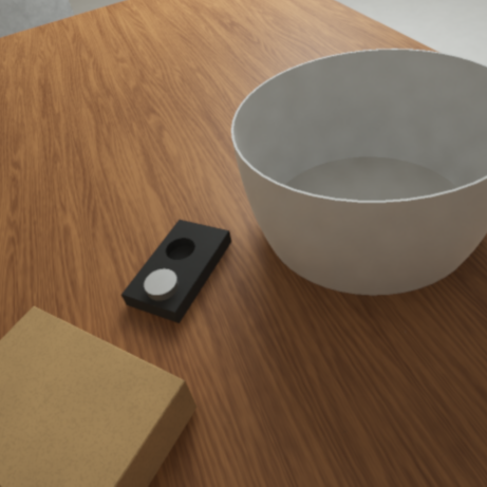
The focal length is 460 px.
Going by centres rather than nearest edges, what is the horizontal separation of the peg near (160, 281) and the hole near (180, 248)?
4.7 centimetres.

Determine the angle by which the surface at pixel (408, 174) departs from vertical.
90 degrees.

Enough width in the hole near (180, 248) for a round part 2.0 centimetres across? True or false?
True.

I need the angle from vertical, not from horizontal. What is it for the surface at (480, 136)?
8 degrees.

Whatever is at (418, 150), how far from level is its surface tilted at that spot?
74 degrees.

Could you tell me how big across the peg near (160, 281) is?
2.9 centimetres.

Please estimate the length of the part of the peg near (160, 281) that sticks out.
0.8 centimetres.

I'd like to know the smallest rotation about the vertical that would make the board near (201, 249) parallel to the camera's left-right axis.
65 degrees.

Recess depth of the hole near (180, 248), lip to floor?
1.1 centimetres.

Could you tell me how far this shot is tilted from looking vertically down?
45 degrees.

